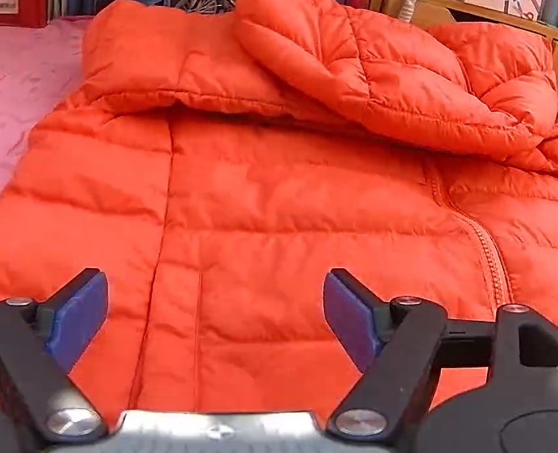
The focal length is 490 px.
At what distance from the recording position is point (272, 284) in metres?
0.19

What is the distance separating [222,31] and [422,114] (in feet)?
0.49

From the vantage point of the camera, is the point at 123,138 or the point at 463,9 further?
the point at 463,9

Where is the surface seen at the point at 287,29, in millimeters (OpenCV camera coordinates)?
(7, -119, 281)

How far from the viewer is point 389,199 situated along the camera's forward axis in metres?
0.24

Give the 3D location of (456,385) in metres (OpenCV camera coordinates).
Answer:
(0.063, 0.057, 0.159)

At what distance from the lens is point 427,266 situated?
0.21 m

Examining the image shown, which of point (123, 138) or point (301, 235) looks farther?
point (123, 138)

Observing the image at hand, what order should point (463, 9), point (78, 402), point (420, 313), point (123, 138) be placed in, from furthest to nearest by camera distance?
point (463, 9) > point (123, 138) > point (420, 313) > point (78, 402)

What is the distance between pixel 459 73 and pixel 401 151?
0.07m

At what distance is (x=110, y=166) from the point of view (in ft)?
0.73

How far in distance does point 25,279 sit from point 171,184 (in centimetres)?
8.9

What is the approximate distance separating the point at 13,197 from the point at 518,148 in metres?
0.27

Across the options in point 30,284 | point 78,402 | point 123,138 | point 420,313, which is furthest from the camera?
point 123,138

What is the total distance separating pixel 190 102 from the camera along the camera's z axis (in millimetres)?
259

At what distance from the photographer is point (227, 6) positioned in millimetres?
471

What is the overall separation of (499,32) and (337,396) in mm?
316

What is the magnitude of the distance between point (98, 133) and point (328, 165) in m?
0.12

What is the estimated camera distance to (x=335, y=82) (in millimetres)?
251

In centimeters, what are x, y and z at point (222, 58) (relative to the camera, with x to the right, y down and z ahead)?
(-3.3, -10.0, 27.8)

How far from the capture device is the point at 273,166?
252 millimetres

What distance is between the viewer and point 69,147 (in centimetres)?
22.5

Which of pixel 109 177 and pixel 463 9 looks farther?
pixel 463 9
